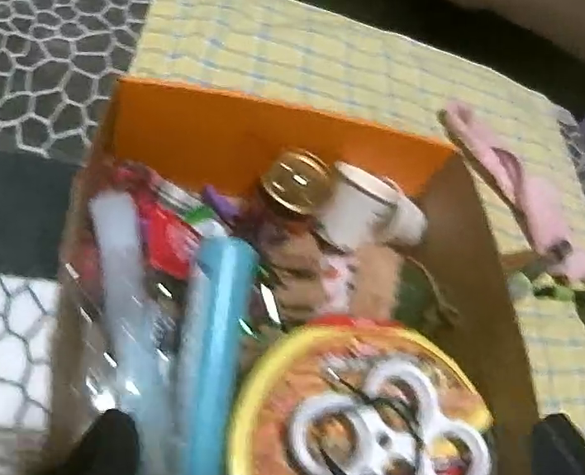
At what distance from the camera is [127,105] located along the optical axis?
0.943 ft

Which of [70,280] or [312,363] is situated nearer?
[70,280]

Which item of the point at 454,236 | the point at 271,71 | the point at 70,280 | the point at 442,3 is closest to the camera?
the point at 70,280

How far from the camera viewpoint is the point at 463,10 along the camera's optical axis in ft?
3.32

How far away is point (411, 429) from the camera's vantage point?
0.24 metres

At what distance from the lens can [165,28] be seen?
1.453 ft

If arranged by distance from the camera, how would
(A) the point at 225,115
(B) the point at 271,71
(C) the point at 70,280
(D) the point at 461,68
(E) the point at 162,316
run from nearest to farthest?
(C) the point at 70,280 < (E) the point at 162,316 < (A) the point at 225,115 < (B) the point at 271,71 < (D) the point at 461,68

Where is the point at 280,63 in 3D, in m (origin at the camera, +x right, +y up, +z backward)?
(-0.013, 0.168, -0.472)

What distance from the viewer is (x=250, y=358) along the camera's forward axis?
26.6 cm

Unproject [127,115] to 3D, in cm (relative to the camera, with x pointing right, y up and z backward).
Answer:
(-10.1, 7.5, -29.3)

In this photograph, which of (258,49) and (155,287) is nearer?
(155,287)

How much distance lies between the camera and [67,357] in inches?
7.72

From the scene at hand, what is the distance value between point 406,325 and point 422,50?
0.40 meters

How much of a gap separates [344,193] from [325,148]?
37mm

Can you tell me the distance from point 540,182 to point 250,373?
39.4 cm

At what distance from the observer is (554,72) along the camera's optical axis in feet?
3.79

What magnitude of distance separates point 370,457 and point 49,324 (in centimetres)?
20.2

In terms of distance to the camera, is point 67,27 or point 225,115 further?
point 67,27

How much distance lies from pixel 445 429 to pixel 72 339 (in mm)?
195

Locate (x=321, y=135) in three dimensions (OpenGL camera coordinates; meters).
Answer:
(0.019, 0.066, -0.328)

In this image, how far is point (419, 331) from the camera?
314 mm

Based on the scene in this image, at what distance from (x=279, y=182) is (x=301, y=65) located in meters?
0.21

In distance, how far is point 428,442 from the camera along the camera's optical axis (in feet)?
0.80
